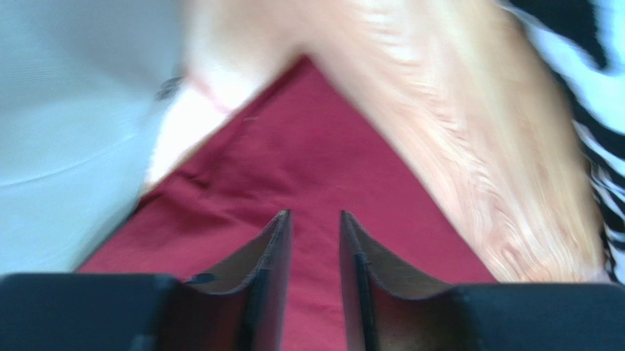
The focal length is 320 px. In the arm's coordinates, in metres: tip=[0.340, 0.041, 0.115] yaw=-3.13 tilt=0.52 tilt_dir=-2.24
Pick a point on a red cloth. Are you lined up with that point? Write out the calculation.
Red cloth: at (298, 157)
Going straight down, the gripper lands at: (269, 141)
Offset right in the picture ≈ 0.023 m
Offset up in the picture ≈ -0.017 m
Picture right, in the arm's axes = (cos(yaw), sin(yaw)) = (cos(-3.13), sin(-3.13)) = (-1.000, -0.012)
Picture up, in the arm's axes = (-sin(yaw), cos(yaw)) = (0.012, -1.000)
Move = offset right × picture right + offset up × picture up = 0.023 × (-1.000, -0.012) + (-0.017) × (0.012, -1.000) = (-0.023, 0.017) m
Target = tip + move = (0.340, 0.041) + (-0.023, 0.017) = (0.317, 0.058) m
Length of the move = √((-0.023)² + 0.017²) = 0.029 m
Lined up (within 0.02 m)? 0.029 ≥ 0.02, so no
